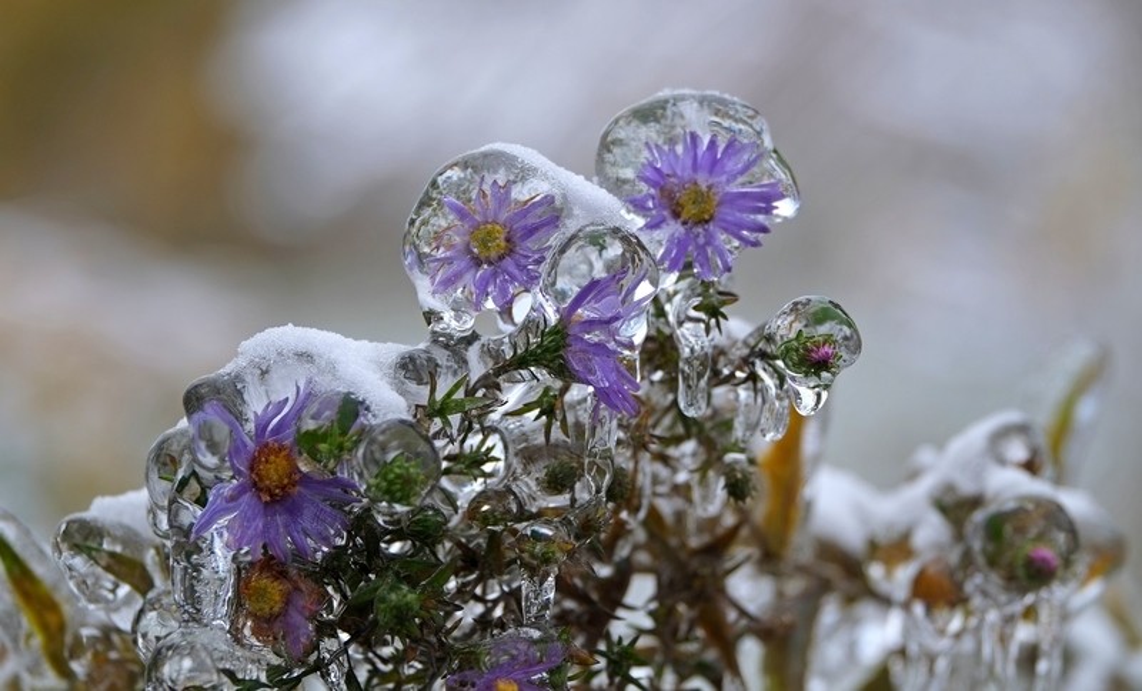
[request] Tell me the distance from the viewpoint to the clear ice coating near (493, 233). Answer in a sentence.
[reply] Measured from the camera, the clear ice coating near (493, 233) is 0.365 m away.
[request] Need depth of the purple aster flower near (273, 486) from the camera. Answer in a sentence.
[reply] The image puts the purple aster flower near (273, 486) at a depth of 0.348 m.
[request] Which object lies further away from the lens, the point at (244, 576) or the green leaf near (120, 567)? Answer in a sentence.
[reply] Of the two, the point at (244, 576) and the green leaf near (120, 567), the farther is the green leaf near (120, 567).
[request] Find the distance between the point at (446, 314) and the camera. Answer in a sentence.
[reply] As far as I can tell, the point at (446, 314) is 0.372 m from the camera.
